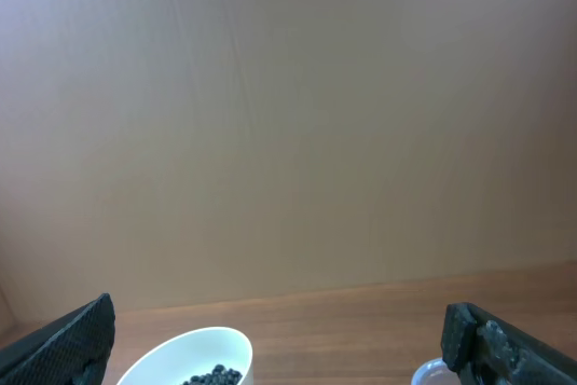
What's the along-axis gap between the gripper tips and the bowl at <186, 357>? Answer in a sentence. The along-axis distance from the fingertips to the bowl at <186, 357> works out to 26.5 centimeters.
How do I reposition the tool tip sideways and up or down so it's aimed at the bowl at <186, 357>? Answer in a sentence. You point straight at the bowl at <186, 357> after moving 13.6 centimeters to the left and 33.4 centimeters down.
